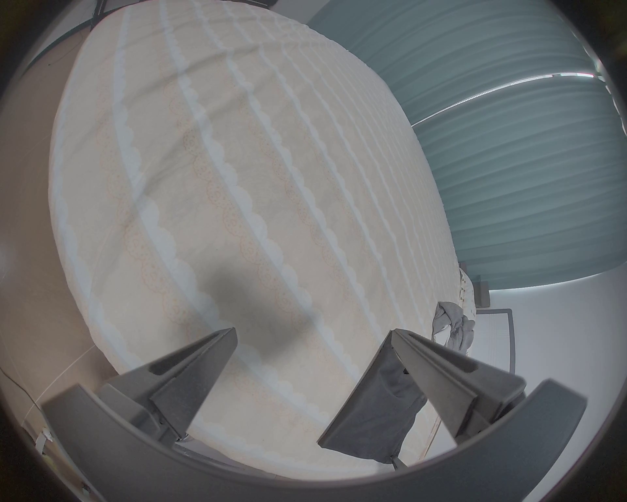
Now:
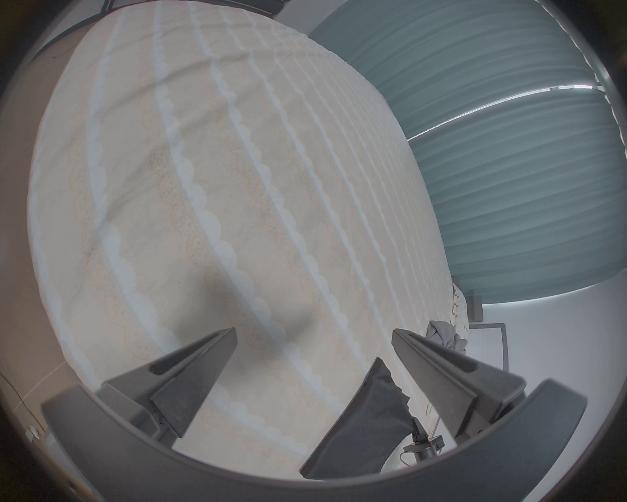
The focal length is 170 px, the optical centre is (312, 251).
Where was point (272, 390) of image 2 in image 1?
[299, 354]
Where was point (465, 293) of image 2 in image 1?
[472, 278]
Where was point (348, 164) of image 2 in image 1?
[357, 148]
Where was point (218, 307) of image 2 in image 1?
[252, 273]
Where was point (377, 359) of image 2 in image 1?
[390, 332]
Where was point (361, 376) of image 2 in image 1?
[377, 347]
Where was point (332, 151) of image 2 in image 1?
[342, 136]
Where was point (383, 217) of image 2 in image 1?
[392, 198]
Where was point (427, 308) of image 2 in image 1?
[435, 289]
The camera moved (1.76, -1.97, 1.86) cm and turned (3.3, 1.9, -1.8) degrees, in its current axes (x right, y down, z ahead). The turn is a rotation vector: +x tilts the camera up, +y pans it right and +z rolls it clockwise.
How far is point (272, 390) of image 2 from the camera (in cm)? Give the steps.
In image 1: (299, 354)
Lens distortion: too large to triangulate
Depth ≈ 13.5 cm
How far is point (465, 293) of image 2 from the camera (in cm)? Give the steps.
In image 1: (472, 278)
Lens distortion: too large to triangulate
Depth ≈ 137.1 cm
